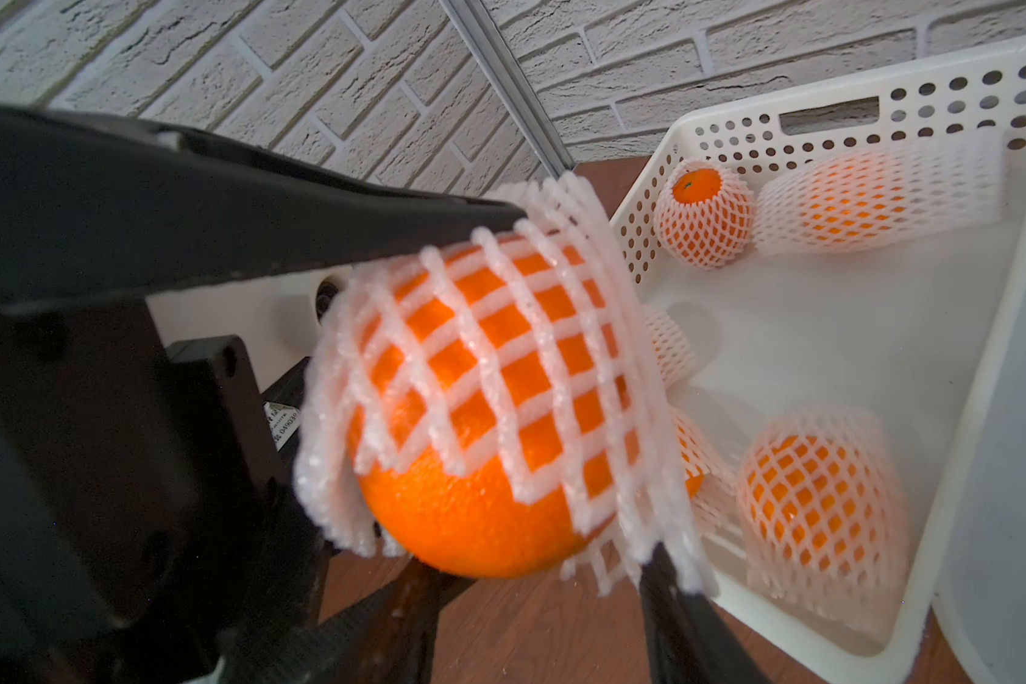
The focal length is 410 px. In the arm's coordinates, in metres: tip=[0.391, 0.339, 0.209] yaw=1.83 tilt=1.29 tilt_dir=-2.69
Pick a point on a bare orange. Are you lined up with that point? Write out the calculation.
Bare orange: pixel (466, 527)
Where the gripper would land if it went straight down: (545, 569)
Offset right in the picture ≈ 0.007 m (measured in the arm's xy plane; from this camera angle, the point appears left of the landing spot)
Offset up in the picture ≈ -0.003 m
Picture right, in the arm's axes = (cos(yaw), sin(yaw)) = (cos(1.83), sin(1.83)) = (-0.256, 0.967)
Picture up, in the arm's axes = (-sin(yaw), cos(yaw)) = (-0.967, -0.256)
Move = offset right × picture right + offset up × picture up = 0.007 × (-0.256, 0.967) + (-0.003) × (-0.967, -0.256) = (0.001, 0.008) m
Target = tip + move = (0.391, 0.339) + (0.001, 0.008) = (0.392, 0.347) m
Distance to move = √(0.001² + 0.008²) = 0.008 m
Lined up (within 0.02 m)? 0.008 < 0.02, so yes
